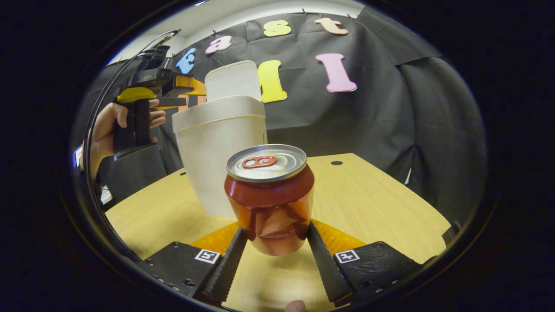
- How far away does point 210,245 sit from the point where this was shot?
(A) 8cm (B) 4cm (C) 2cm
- A
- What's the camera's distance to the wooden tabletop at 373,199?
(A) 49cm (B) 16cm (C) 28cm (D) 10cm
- C
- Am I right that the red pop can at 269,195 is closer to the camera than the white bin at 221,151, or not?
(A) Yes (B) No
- A
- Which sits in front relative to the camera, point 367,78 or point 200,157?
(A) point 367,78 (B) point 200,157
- B
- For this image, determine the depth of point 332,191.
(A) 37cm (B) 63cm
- A
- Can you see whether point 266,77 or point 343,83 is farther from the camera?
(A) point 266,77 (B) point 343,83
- A
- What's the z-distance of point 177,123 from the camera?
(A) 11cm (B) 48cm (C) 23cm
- C
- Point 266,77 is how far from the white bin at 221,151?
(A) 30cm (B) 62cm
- B
